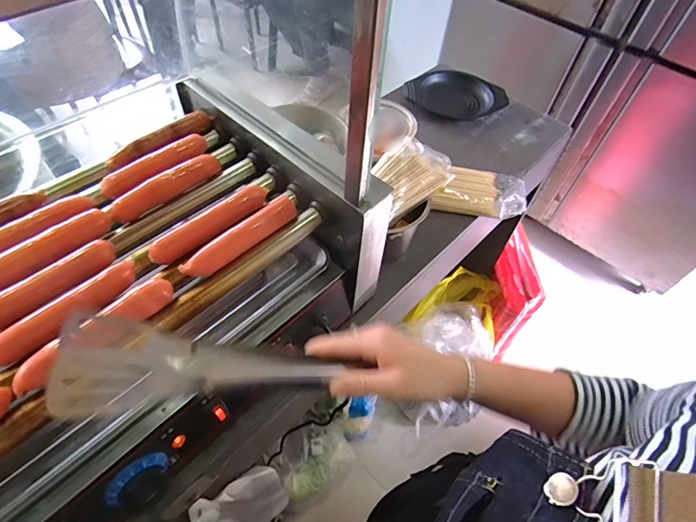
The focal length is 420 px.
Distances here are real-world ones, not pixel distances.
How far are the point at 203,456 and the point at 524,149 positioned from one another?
75.7 cm

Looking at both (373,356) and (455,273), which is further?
(455,273)

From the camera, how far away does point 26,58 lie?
4.561 ft

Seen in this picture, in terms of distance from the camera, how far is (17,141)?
616 millimetres

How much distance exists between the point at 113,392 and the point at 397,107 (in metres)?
0.64

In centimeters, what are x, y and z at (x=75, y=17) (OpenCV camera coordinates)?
(-95.8, -85.5, 147.7)

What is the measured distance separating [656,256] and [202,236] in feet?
5.25

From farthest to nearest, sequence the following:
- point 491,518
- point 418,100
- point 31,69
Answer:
point 31,69 → point 418,100 → point 491,518

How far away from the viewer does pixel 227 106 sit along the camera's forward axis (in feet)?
1.62

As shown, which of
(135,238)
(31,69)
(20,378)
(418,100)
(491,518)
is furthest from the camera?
(31,69)

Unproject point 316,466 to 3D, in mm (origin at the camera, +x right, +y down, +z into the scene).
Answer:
(-81, 529, 1084)

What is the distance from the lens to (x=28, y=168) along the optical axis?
0.58m

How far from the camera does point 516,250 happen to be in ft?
3.78

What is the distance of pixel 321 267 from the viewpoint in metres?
0.48

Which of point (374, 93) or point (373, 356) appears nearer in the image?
point (374, 93)

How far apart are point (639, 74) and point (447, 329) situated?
2.924 ft

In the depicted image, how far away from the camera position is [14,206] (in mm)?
409

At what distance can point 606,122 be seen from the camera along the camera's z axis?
4.408 feet

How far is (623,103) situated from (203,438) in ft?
4.75

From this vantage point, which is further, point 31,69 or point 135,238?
point 31,69

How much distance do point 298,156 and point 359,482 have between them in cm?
103.6

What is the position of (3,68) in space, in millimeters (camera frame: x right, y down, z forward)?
(-1124, -627, 1371)

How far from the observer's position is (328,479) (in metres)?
1.10
